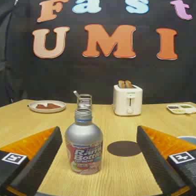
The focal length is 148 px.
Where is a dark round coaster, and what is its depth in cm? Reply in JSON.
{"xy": [124, 148], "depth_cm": 35.2}
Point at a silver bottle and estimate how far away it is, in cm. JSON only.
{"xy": [83, 144], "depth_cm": 21.8}
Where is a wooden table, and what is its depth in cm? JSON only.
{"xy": [1, 126], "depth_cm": 46.1}
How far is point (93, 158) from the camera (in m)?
0.228
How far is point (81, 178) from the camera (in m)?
0.226
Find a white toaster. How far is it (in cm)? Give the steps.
Location: (128, 99)
Opposite edges: (113, 100), (141, 100)
Apparent size = 141 − 113 = 28 px
Real size ≈ 12.6 cm
Depth = focal length × real size / apparent size = 148 × 12.6 / 28 = 66.6 cm
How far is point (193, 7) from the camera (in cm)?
78.0
